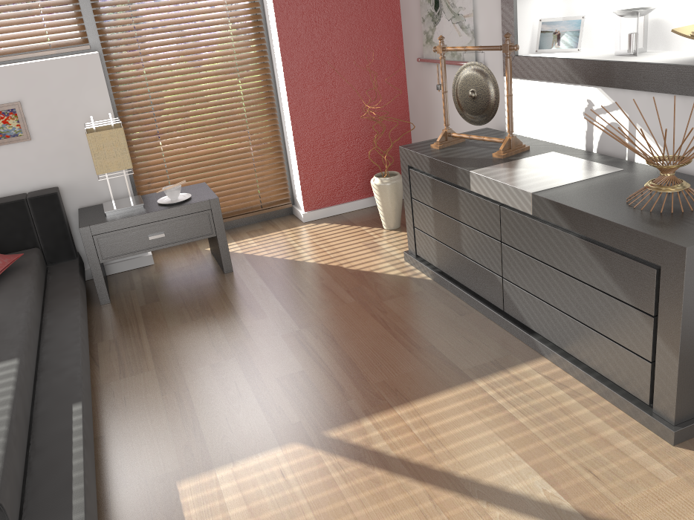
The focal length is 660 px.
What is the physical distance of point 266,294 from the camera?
10.7 ft

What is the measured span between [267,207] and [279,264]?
803 mm

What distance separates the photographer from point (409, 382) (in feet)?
7.83

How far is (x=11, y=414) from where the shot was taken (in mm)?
1920

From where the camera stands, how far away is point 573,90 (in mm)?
2785

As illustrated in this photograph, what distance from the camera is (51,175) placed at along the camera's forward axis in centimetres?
350

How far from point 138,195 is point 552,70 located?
2467 mm

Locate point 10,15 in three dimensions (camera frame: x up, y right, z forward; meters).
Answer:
(1.29, -1.78, 3.44)

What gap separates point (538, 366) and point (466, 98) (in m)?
1.23

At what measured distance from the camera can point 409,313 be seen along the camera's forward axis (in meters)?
2.88

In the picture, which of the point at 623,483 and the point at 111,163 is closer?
the point at 623,483

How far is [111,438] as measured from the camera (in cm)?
228

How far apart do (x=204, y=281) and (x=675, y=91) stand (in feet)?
7.73

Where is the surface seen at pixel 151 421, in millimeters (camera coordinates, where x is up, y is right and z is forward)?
(-575, -694, 2345)

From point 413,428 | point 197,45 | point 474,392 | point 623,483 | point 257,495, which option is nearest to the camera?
point 623,483

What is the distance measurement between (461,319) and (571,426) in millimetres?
798

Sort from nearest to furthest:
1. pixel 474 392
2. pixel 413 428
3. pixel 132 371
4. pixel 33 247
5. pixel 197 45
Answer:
pixel 413 428
pixel 474 392
pixel 132 371
pixel 33 247
pixel 197 45

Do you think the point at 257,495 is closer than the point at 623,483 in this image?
No

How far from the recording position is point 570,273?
220 centimetres

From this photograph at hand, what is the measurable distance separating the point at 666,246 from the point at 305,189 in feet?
8.78

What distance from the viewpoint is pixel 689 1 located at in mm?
2450

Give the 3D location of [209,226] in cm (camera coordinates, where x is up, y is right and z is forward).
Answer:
(17, -72, 346)

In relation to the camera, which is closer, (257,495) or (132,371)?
(257,495)
